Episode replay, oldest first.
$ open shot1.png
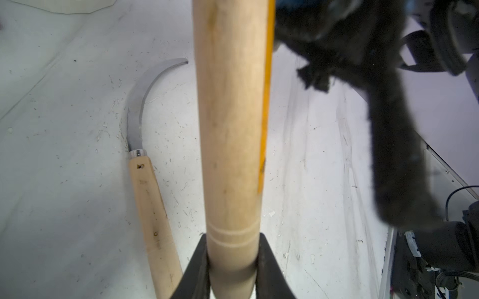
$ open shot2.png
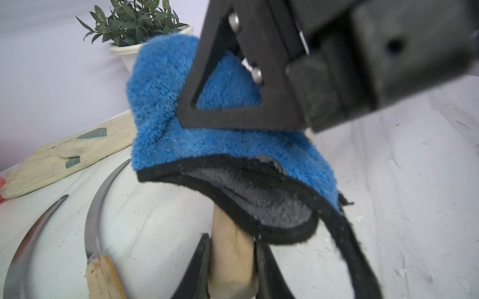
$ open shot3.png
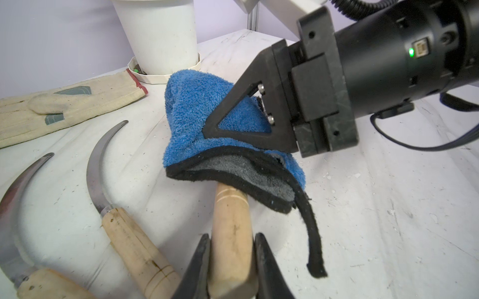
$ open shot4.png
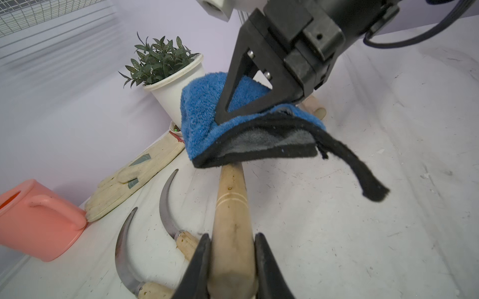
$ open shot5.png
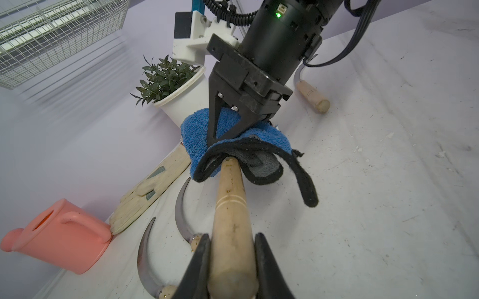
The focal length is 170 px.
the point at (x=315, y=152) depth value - 24.8 centimeters
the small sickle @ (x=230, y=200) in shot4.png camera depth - 10.2 centimeters
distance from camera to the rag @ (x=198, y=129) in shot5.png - 20.1 centimeters
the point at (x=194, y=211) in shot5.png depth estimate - 29.4 centimeters
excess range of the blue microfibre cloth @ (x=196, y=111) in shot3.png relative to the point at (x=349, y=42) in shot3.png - 4.4 centimeters
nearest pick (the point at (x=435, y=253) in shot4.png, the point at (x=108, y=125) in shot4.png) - the point at (x=435, y=253) in shot4.png
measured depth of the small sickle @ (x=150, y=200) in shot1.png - 15.6 centimeters
